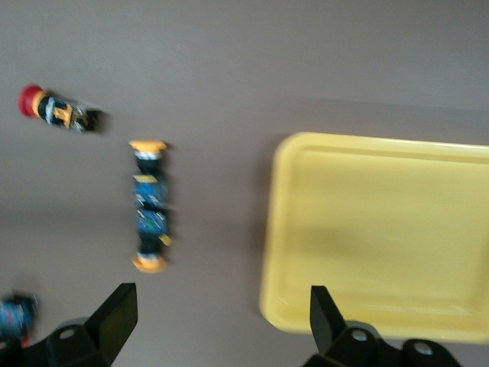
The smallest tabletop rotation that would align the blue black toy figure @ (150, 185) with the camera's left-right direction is 84 deg.
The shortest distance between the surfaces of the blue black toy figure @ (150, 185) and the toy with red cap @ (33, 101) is 5 cm.
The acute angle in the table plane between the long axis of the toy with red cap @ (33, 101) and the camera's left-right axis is 15 deg.
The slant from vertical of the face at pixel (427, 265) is 90 deg.
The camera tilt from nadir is 12 deg.
